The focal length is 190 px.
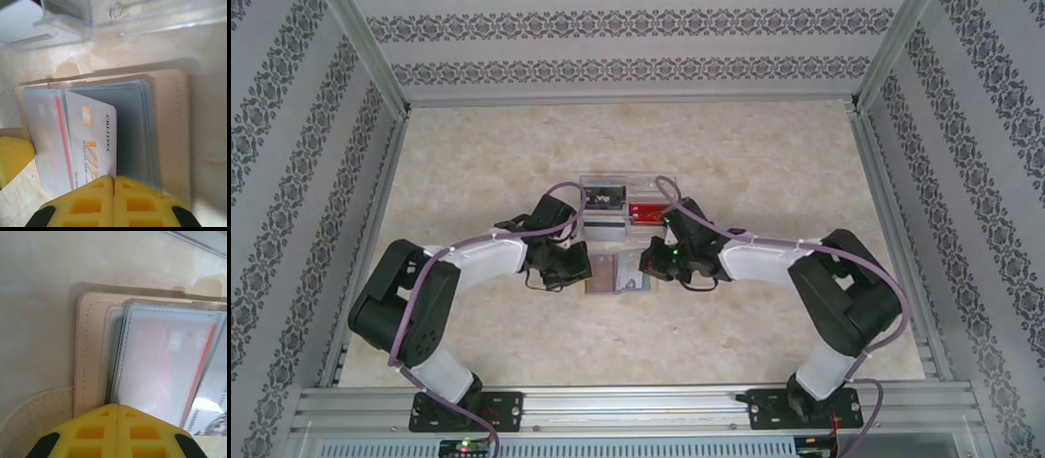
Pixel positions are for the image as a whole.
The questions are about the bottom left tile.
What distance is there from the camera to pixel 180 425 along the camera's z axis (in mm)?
123

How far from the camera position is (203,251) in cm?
9.3

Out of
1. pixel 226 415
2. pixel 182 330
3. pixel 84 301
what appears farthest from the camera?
pixel 226 415

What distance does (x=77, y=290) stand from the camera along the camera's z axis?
0.072 meters

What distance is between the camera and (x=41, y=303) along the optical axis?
68 mm

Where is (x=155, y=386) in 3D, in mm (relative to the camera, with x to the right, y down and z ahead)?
(23, 22, 99)

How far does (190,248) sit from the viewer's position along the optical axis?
89 mm

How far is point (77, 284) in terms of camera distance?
7.1cm

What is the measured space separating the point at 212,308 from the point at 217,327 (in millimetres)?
11

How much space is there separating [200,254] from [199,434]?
0.119m

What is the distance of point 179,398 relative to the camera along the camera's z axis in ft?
0.364

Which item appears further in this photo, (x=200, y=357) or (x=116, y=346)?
(x=200, y=357)

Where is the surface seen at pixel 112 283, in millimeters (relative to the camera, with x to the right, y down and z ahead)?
(0, -25, 77)

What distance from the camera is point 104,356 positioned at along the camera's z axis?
84 mm

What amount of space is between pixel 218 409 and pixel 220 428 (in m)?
0.020

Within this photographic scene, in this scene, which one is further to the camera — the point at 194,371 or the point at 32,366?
the point at 194,371

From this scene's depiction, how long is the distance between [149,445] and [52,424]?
49 mm
